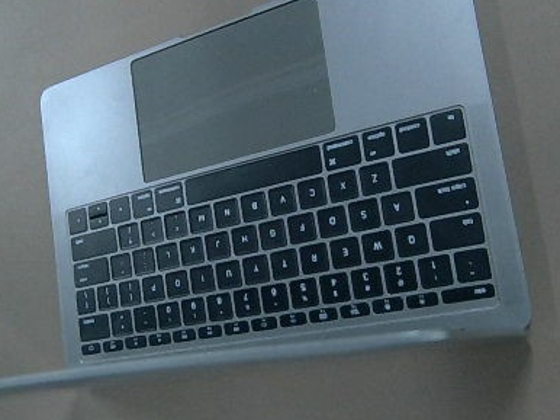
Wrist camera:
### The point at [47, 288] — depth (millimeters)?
482 mm

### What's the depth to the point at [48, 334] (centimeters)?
47.7 cm

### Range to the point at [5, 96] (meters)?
0.517 m

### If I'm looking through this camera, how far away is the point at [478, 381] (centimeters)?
35.0 cm

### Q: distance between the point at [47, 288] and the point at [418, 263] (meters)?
0.274 m

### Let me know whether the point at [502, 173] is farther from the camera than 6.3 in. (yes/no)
Yes

